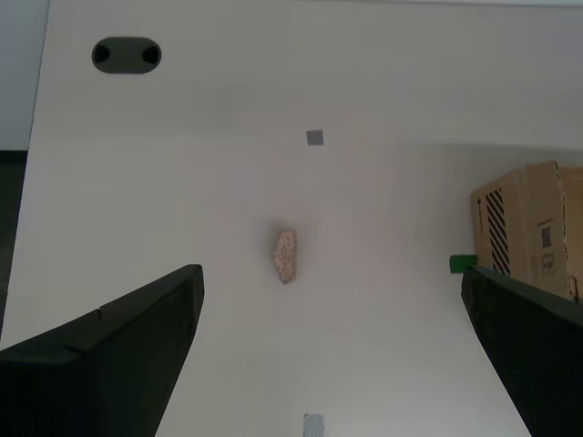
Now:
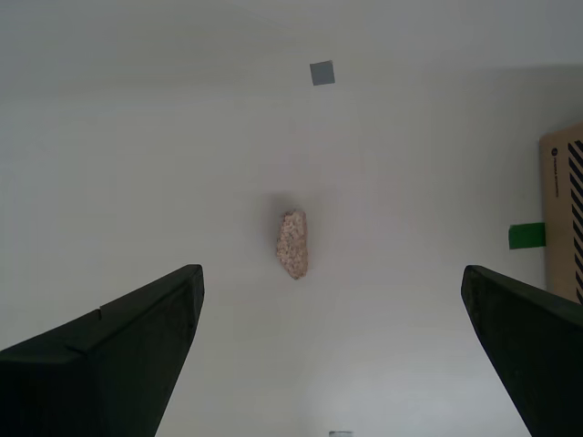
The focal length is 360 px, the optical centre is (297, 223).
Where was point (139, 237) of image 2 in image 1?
[168, 244]
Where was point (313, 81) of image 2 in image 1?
[308, 142]
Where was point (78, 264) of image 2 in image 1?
[118, 262]
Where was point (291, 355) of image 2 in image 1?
[277, 347]
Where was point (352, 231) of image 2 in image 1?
[330, 251]
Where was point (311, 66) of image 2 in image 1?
[307, 132]
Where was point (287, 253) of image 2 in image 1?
[281, 260]
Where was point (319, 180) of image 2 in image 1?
[308, 212]
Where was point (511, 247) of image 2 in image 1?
[452, 271]
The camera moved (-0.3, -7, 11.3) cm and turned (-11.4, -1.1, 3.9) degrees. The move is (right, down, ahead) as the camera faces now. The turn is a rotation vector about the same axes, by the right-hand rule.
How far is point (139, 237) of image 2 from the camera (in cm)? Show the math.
In image 1: (168, 244)
Lens distortion: small
With the camera's turn undone = (168, 244) rotated by (11.4, 1.1, -3.9) degrees = (174, 181)
Shift in y = 181 - 237 = -56 px
Pixels from centre = 181 - 223 = -42 px
Depth = (focal length · move down - pixels from centre · move ahead) / shift = (360 · (-7) - (-42) · 11.3) / (-56) = (-2520 - (-474.6)) / (-56) = -2045.4 / (-56) = 36.5 cm
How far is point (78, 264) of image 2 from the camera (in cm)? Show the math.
In image 1: (118, 262)
Lens distortion: small
With the camera's turn undone = (118, 262) rotated by (11.4, 1.1, -3.9) degrees = (128, 202)
Shift in y = 202 - 264 = -62 px
Pixels from centre = 202 - 223 = -21 px
Depth = (focal length · move down - pixels from centre · move ahead) / shift = (360 · (-7) - (-21) · 11.3) / (-62) = (-2520 - (-237.3)) / (-62) = -2282.7 / (-62) = 36.8 cm
